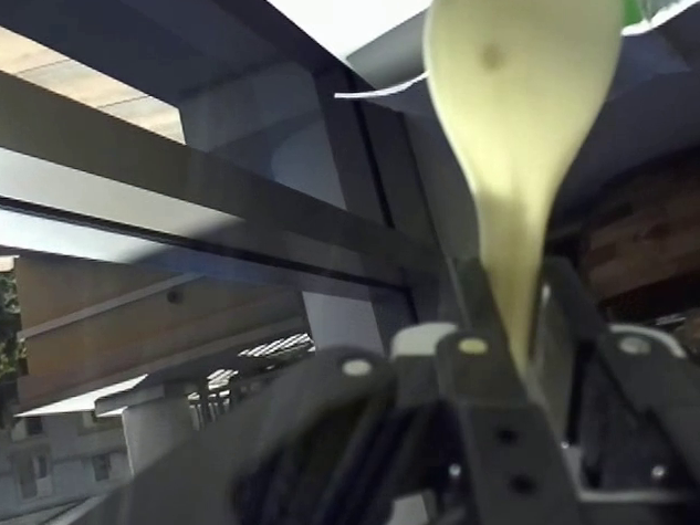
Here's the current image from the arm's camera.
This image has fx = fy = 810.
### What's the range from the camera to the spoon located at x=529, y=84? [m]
0.150m.

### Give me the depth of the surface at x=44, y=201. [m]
0.480m.

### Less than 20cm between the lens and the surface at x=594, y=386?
Yes.

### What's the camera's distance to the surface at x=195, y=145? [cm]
139.0cm.

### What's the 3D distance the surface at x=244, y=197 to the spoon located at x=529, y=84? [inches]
18.4in.

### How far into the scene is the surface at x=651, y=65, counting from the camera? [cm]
63.2cm.

